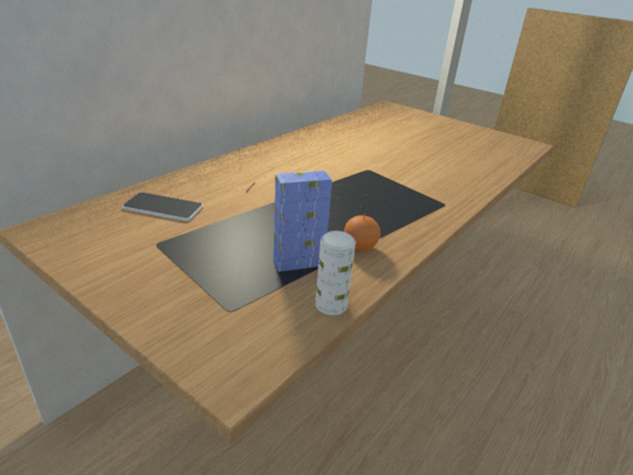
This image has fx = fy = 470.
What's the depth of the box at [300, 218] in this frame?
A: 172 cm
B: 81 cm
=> B
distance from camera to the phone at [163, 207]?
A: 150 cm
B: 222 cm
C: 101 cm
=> C
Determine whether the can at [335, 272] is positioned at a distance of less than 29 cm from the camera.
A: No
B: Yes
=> A
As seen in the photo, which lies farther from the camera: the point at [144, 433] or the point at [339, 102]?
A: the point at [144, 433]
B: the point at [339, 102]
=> B
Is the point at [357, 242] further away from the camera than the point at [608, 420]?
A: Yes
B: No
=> B
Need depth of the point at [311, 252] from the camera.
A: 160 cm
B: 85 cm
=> B
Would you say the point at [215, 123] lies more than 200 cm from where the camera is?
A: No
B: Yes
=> A
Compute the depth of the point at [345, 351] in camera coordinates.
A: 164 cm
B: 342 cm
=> A
